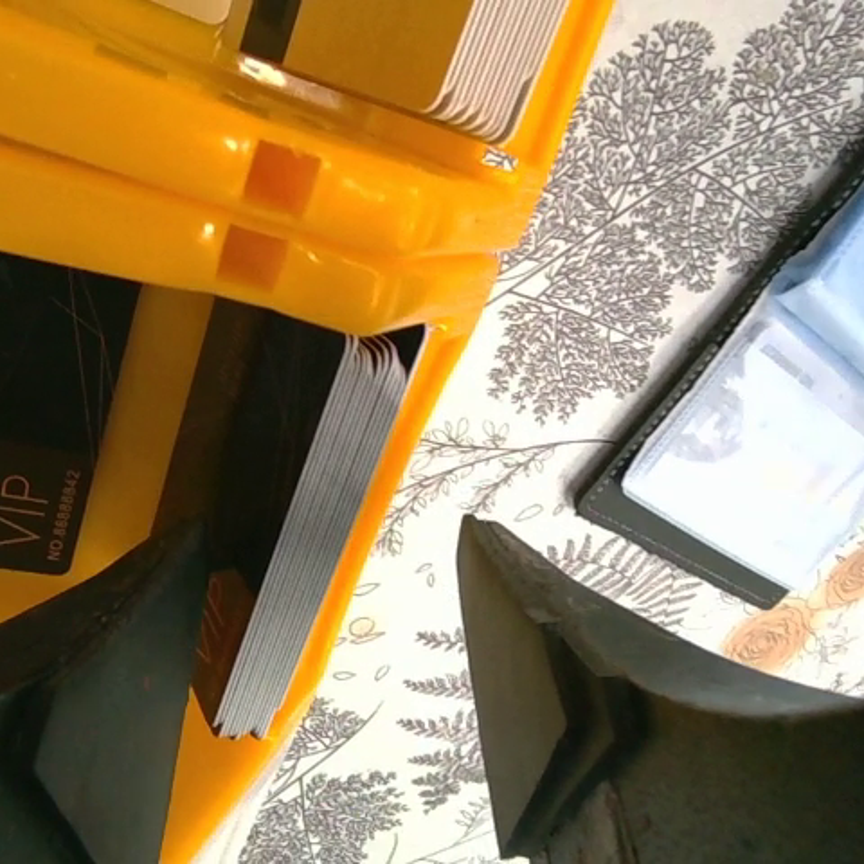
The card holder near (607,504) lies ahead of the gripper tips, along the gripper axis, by 46 mm.
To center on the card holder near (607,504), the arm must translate right.
